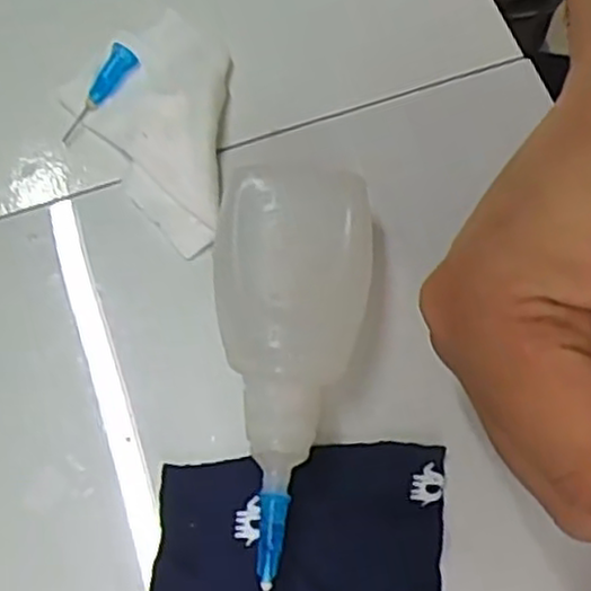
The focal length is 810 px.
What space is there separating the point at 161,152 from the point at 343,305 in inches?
2.68

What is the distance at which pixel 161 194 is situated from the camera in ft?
0.676

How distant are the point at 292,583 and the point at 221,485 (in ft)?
0.085

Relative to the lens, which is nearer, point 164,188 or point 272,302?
point 272,302

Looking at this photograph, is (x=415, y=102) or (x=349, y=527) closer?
(x=349, y=527)

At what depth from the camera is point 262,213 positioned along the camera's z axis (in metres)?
0.184

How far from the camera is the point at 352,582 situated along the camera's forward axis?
0.574 feet

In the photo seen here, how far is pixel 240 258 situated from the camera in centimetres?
17.9

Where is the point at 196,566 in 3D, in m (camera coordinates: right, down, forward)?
(-0.021, 0.059, 0.176)

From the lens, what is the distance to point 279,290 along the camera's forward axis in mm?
176

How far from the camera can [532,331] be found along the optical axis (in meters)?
0.136

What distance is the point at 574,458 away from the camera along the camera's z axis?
132mm

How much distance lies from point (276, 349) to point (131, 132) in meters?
0.076

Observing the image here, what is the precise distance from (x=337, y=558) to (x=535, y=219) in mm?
86

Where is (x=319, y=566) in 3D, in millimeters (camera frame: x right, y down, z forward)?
(5, 59, 176)

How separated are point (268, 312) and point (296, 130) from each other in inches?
2.56

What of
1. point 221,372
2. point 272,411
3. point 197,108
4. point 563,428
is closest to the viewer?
point 563,428

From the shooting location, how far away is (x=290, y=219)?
0.601 feet

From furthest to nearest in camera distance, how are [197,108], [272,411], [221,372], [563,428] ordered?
[197,108] → [221,372] → [272,411] → [563,428]

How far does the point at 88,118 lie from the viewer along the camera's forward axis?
0.216 m

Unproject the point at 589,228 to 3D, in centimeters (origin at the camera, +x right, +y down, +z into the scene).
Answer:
(4.9, -1.1, 13.6)

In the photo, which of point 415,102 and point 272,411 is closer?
point 272,411

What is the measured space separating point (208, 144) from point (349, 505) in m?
0.097
